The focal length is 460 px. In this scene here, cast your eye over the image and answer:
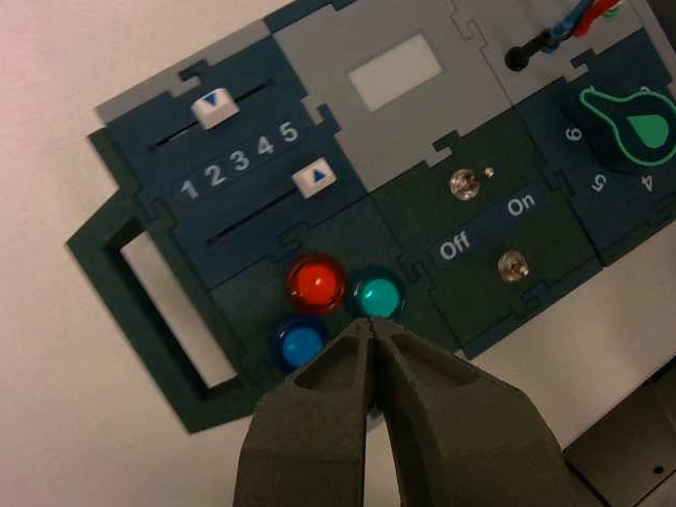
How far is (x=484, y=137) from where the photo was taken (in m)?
0.260

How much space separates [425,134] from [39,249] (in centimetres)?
24.6

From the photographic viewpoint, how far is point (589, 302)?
35.3 cm

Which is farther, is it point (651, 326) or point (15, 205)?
point (651, 326)

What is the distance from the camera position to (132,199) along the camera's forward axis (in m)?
0.234

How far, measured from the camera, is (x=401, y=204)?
253 millimetres

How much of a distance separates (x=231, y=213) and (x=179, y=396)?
0.099 meters

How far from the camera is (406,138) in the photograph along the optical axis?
254mm

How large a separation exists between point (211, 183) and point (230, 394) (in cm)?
11.1

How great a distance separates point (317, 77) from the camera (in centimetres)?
24.8

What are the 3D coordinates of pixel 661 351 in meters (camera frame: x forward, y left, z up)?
(0.362, -0.260, -0.079)

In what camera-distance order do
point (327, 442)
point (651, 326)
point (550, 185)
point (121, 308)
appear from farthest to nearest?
point (651, 326) → point (550, 185) → point (121, 308) → point (327, 442)

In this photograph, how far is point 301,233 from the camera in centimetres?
24.5

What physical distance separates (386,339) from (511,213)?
174 mm

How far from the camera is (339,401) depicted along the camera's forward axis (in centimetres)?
8.4

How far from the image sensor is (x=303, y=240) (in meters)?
0.246

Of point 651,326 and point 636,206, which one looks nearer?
point 636,206

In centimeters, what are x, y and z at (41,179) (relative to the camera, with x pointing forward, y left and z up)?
(28.8, 18.7, 4.7)

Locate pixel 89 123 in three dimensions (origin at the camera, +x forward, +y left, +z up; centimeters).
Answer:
(29.2, 15.9, 8.4)

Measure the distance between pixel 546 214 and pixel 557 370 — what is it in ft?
0.492

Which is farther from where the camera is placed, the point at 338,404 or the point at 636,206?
the point at 636,206

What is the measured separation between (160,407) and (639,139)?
330 mm

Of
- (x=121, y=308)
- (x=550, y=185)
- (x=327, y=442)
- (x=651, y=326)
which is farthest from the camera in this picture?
(x=651, y=326)
